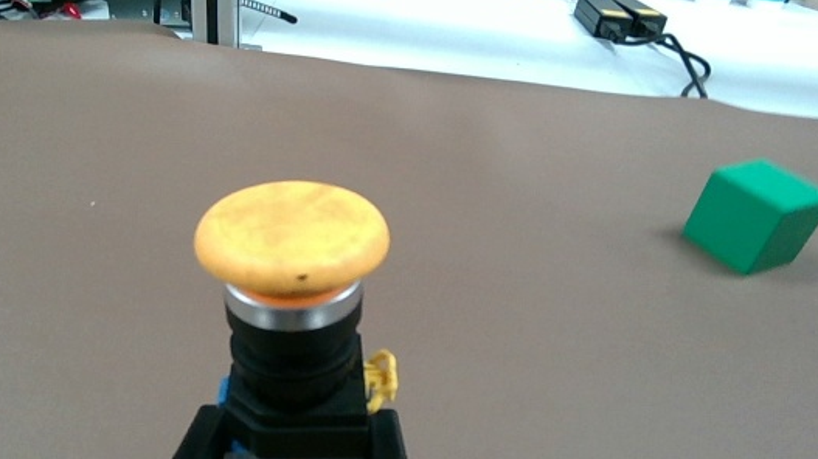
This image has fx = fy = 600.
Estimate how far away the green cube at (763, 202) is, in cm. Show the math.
Real size ≈ 6.6 cm
Endpoints: (730, 267), (781, 168)
Size in pixels = √((781 - 730)² + (267 - 168)²) = 111 px
Distance = focal length × real size / size in pixels = 600 × 6.6 / 111 = 35.7 cm
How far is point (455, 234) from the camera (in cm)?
36.9
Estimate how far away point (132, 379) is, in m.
0.260
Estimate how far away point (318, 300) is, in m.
0.111
